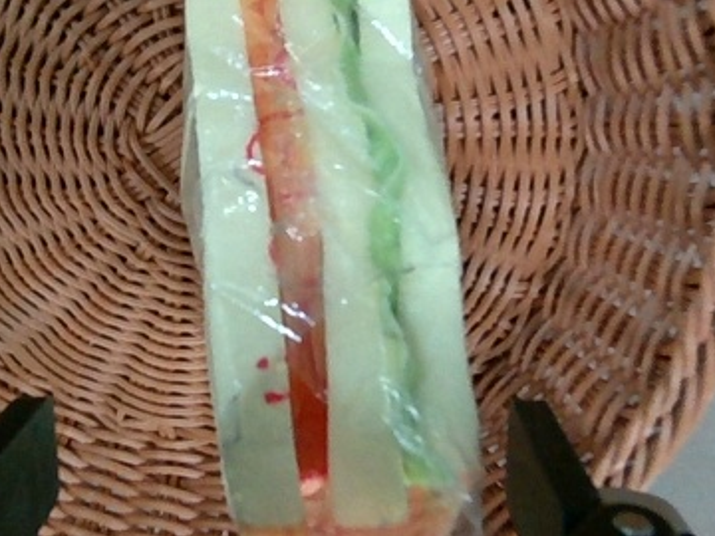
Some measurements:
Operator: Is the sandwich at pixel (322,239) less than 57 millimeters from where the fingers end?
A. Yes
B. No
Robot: A. Yes
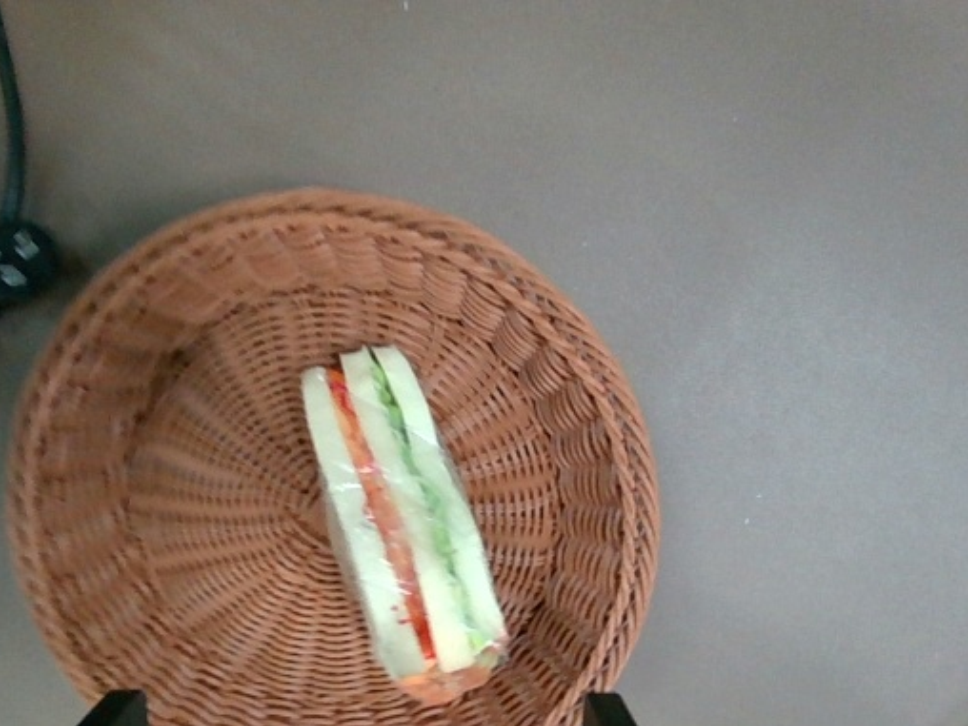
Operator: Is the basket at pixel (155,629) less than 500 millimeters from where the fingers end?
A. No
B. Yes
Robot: B. Yes
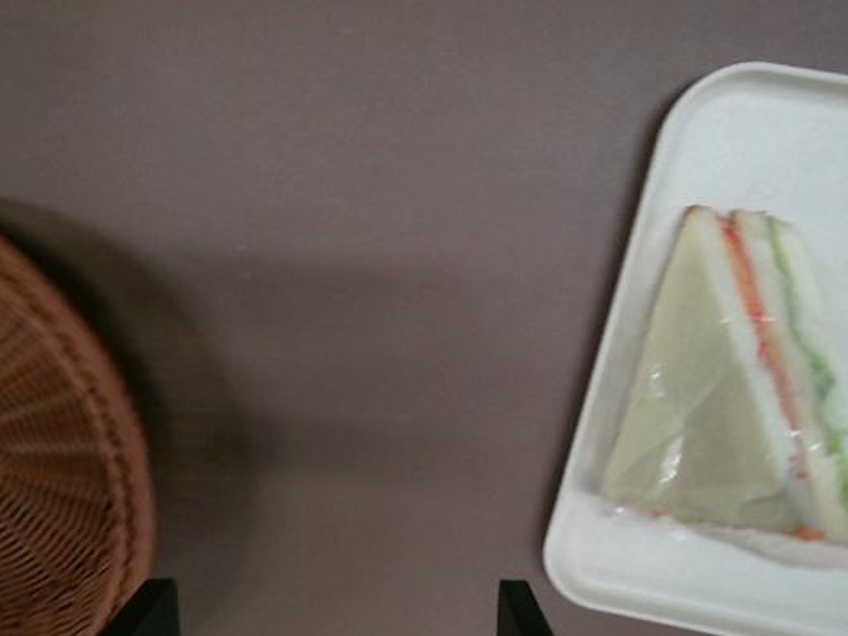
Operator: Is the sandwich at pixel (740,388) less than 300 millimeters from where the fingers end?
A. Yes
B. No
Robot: A. Yes
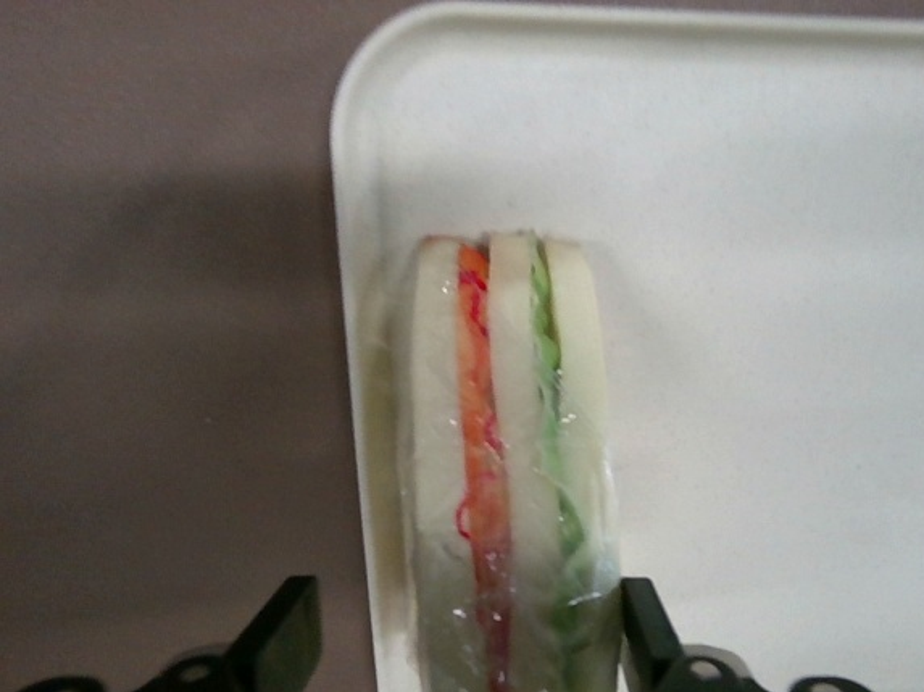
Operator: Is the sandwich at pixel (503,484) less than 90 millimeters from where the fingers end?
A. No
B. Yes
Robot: B. Yes
